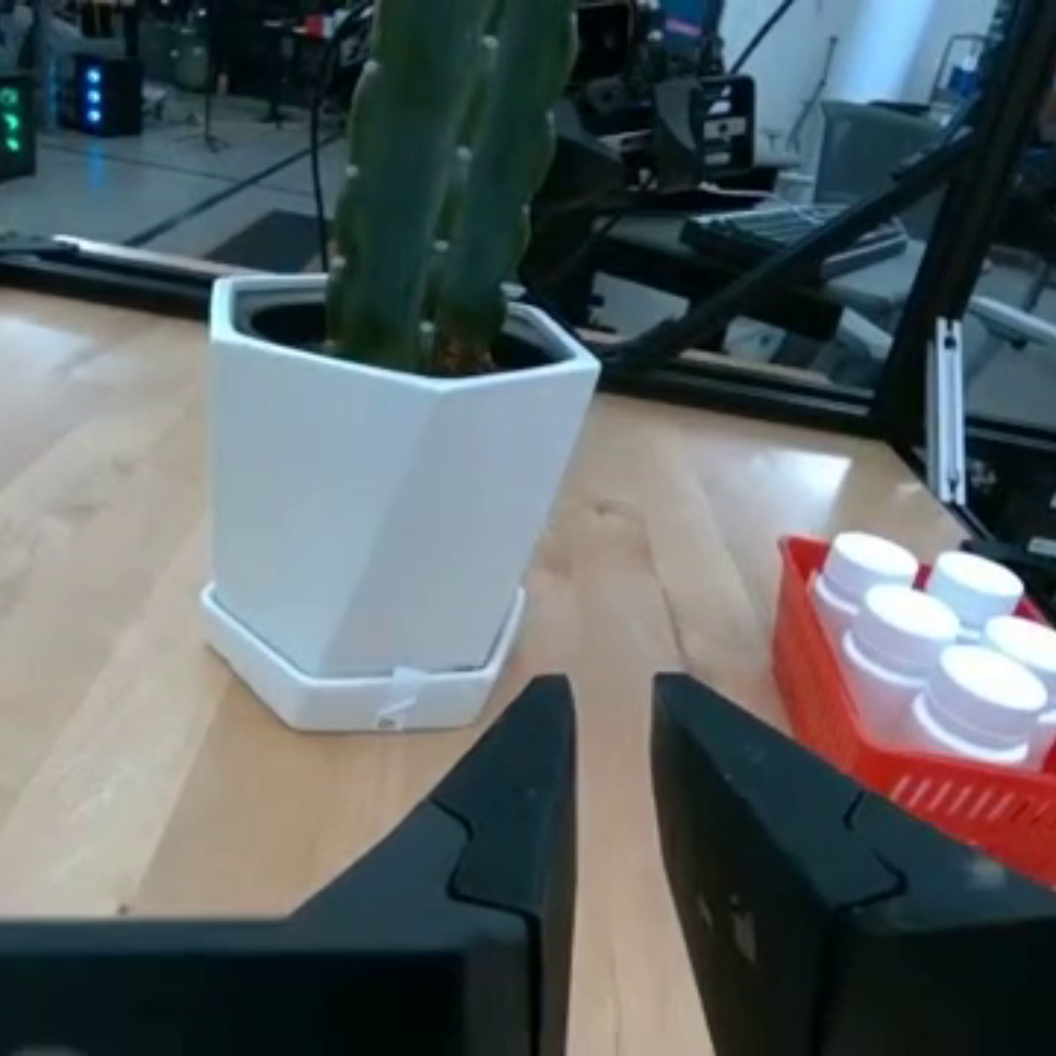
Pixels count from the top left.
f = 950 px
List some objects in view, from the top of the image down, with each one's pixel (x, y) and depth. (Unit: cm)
1. black computer tower: [104, 98]; 426.1 cm
2. black keyboard: [728, 236]; 100.2 cm
3. white plant pot: [371, 523]; 30.5 cm
4. white bottle: [855, 564]; 39.1 cm
5. white bottle: [978, 588]; 39.1 cm
6. white bottle: [899, 635]; 34.9 cm
7. white plant saucer: [406, 699]; 35.0 cm
8. white bottle: [978, 705]; 32.5 cm

